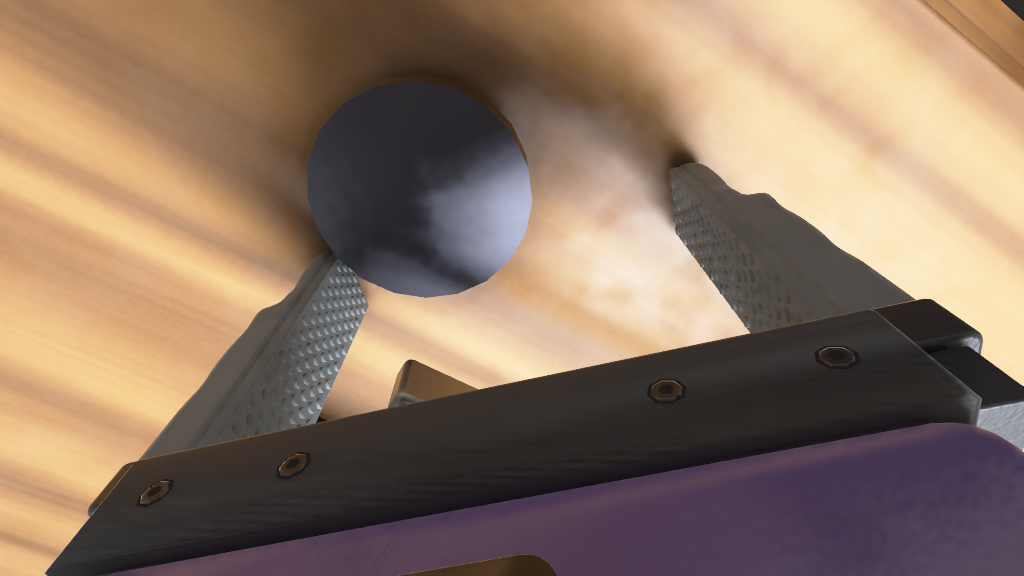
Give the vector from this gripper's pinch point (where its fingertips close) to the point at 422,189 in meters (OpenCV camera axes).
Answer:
(-0.026, -0.013, -0.027)

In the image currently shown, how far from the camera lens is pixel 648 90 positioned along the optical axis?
6.48 inches

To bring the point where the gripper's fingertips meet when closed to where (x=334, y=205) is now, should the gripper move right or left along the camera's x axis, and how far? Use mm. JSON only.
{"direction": "left", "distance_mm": 53}

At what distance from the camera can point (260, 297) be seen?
7.71 inches

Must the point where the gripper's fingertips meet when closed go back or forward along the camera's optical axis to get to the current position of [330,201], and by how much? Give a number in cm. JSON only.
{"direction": "back", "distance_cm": 2.2}

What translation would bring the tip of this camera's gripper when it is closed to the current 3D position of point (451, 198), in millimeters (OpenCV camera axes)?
(-17, -11, -24)

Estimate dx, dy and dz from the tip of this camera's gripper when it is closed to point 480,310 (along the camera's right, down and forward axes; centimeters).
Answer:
(-1.1, 2.4, 1.5)

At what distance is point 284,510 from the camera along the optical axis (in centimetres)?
6.6

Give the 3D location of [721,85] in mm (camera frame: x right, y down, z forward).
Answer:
(64, -62, 164)

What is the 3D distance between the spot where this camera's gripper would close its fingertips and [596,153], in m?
0.040

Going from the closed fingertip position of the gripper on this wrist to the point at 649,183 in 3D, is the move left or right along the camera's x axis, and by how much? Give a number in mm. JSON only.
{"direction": "right", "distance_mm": 46}

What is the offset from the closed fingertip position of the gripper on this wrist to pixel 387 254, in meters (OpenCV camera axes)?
(-0.039, 0.006, -0.015)

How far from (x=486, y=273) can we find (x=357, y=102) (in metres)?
0.064

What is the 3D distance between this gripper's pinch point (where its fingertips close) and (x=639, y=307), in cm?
5.5

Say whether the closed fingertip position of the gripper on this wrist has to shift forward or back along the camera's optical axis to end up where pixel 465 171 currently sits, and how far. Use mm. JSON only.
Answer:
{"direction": "back", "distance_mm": 27}

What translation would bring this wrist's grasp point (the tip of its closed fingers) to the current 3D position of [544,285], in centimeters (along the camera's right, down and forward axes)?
(1.2, 1.5, 1.0)

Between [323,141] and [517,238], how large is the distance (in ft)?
0.209

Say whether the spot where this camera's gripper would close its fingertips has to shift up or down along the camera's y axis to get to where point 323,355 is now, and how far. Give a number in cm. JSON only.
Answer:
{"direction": "down", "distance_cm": 3.5}

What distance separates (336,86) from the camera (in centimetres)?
16.3

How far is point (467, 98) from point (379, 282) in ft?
0.214
